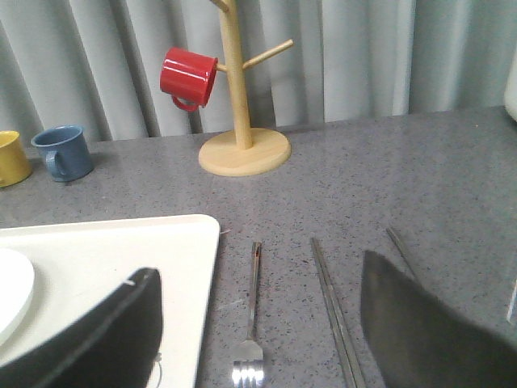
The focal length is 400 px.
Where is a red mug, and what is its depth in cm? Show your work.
Pixel: (187, 76)
Opposite edges: (161, 73), (211, 87)
Size in pixels = √((211 − 161)² + (87 − 73)²) = 52 px
True size ≈ 7.1 cm
Depth = focal length × true size / size in pixels = 400 × 7.1 / 52 = 54.6 cm
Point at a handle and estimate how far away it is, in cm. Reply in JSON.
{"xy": [257, 246], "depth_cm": 44.5}
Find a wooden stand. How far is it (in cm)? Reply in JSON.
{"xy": [243, 151], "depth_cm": 62.5}
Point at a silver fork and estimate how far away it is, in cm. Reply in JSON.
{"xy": [248, 356], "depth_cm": 33.2}
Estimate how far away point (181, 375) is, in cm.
32.2
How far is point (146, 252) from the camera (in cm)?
45.4
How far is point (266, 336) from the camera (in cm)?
34.6
